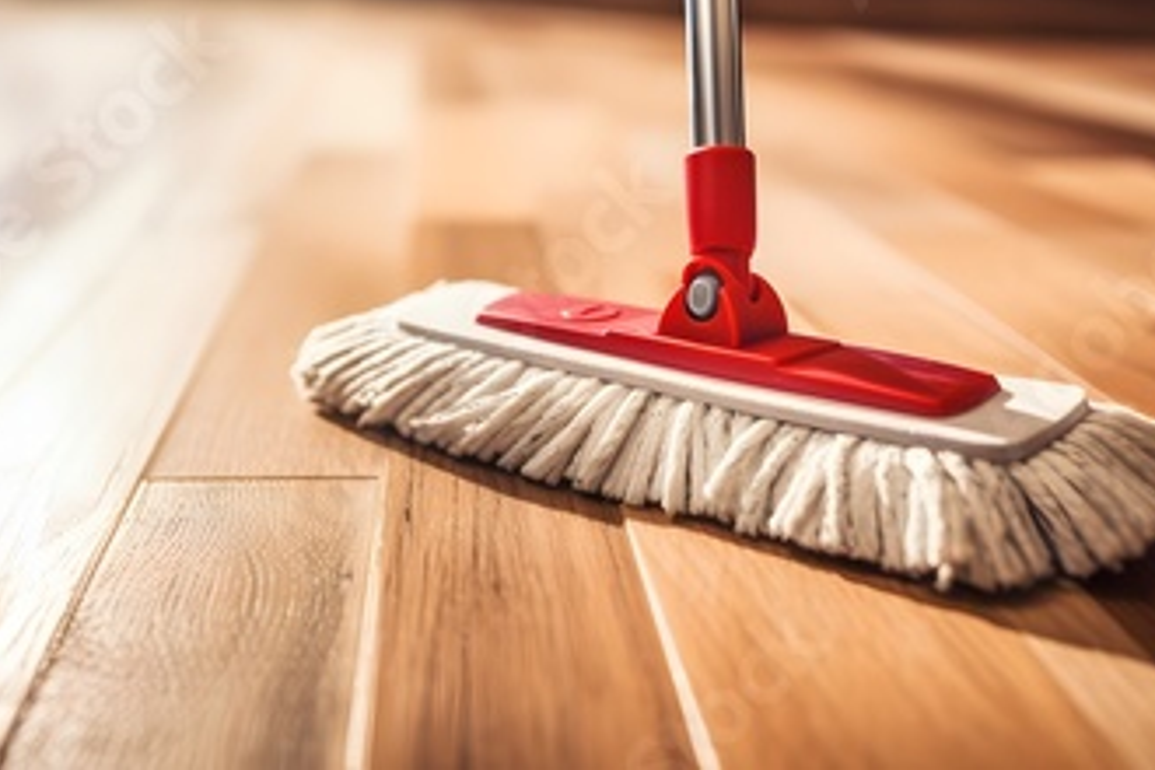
Distance of the mop head from the lens?
1.43 m.
Camera-to-red plastic joint range?
1.51 m.
What's the spatial distance between the mop head @ [764, 453] and the red plastic joint @ [722, 257]?
0.12 m.
Does the spot at pixel [600, 547] sit beyond the 0.6 m mark from the camera? True or false?
True.
please estimate depth for the spot at pixel [446, 414]
1.54 m.
